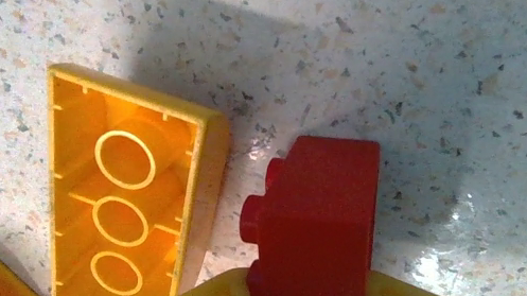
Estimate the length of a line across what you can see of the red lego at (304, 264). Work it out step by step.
Actual size ≈ 1.9 cm
Endpoints: (258, 260), (368, 270)
Size in pixels = √((368 − 258)² + (270 − 260)²) = 110 px
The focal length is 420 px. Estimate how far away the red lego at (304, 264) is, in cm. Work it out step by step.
Distance = focal length × actual size ÷ size in pixels = 420 × 1.9 ÷ 110 = 7.3 cm
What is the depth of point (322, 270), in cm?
7.2
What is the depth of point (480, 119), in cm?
8.7
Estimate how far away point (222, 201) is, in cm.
10.9
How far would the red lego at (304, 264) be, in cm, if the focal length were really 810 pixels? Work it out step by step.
Distance = focal length × actual size ÷ size in pixels = 810 × 1.9 ÷ 110 = 14.0 cm
